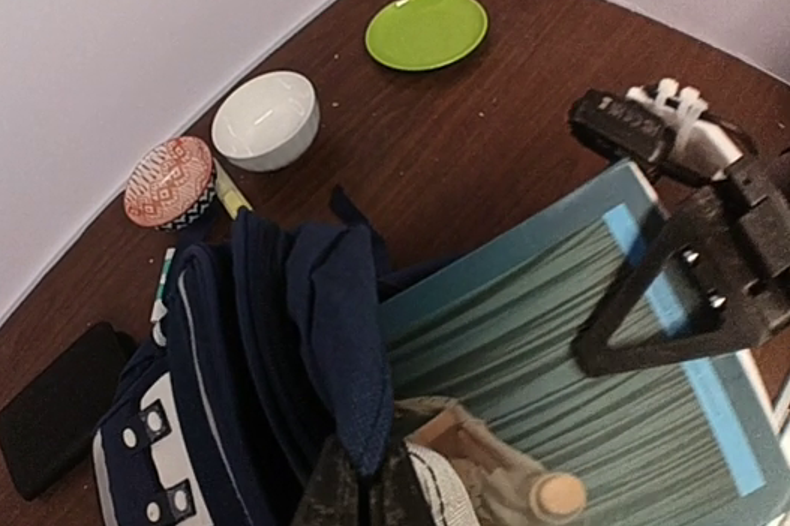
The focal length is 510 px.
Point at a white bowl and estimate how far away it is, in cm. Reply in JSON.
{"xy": [267, 122], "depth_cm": 55.6}
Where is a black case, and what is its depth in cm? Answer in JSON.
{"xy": [44, 427], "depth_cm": 42.6}
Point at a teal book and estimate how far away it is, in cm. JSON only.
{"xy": [673, 451], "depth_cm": 15.6}
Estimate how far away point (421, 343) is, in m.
0.222
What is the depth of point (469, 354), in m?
0.212
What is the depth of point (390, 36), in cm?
61.5
